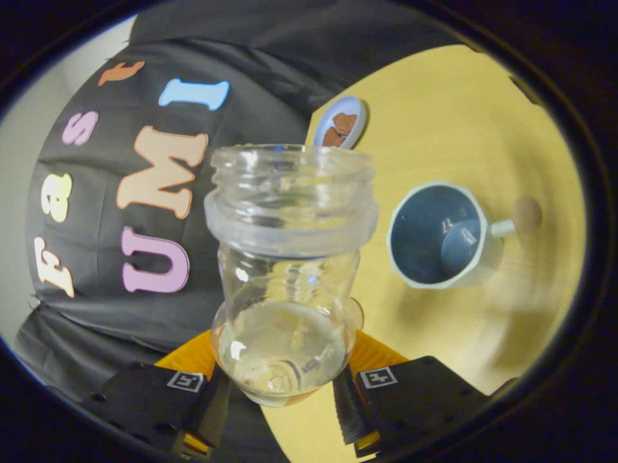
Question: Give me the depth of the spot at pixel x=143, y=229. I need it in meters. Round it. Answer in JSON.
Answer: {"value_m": 0.59}

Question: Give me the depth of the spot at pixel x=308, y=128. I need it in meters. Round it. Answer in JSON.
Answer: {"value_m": 0.73}

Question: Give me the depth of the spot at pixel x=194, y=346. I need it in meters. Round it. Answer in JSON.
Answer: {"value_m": 0.09}

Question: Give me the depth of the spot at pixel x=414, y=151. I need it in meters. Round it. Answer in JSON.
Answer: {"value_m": 0.27}

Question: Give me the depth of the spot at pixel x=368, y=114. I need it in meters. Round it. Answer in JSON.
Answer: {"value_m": 0.38}

